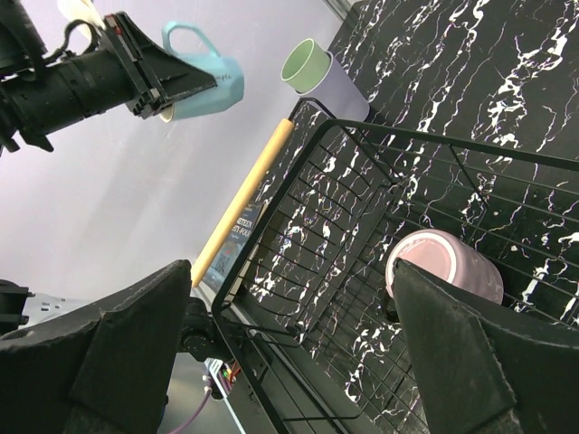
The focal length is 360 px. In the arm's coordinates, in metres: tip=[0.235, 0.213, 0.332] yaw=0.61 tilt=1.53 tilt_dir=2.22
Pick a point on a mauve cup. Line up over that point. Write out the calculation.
Mauve cup: at (431, 249)
Going straight down, the gripper lands at: (522, 385)
Error right in the picture ≈ -0.009 m
Error up in the picture ≈ 0.105 m
Picture right, in the arm's axes = (cos(yaw), sin(yaw)) = (cos(0.61), sin(0.61)) = (0.820, 0.573)
Picture up, in the arm's axes = (-sin(yaw), cos(yaw)) = (-0.573, 0.820)
Move = error right × picture right + error up × picture up = -0.009 × (0.820, 0.573) + 0.105 × (-0.573, 0.820) = (-0.068, 0.081) m
Target = tip + move = (0.235, 0.213) + (-0.068, 0.081) = (0.167, 0.294) m
Distance to move = √((-0.068)² + 0.081²) = 0.106 m
Lined up before moving (within 0.02 m)? 0.106 ≥ 0.02, so no
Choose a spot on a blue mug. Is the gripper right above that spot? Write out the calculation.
Blue mug: at (213, 99)
Going straight down, the gripper lands at: (522, 385)
Error right in the picture ≈ -0.168 m
Error up in the picture ≈ 0.325 m
Picture right, in the arm's axes = (cos(yaw), sin(yaw)) = (cos(0.61), sin(0.61)) = (0.820, 0.573)
Picture up, in the arm's axes = (-sin(yaw), cos(yaw)) = (-0.573, 0.820)
Move = error right × picture right + error up × picture up = -0.168 × (0.820, 0.573) + 0.325 × (-0.573, 0.820) = (-0.324, 0.170) m
Target = tip + move = (0.235, 0.213) + (-0.324, 0.170) = (-0.089, 0.383) m
Distance to move = √((-0.324)² + 0.170²) = 0.366 m
Lined up (within 0.02 m)? 0.366 ≥ 0.02, so no
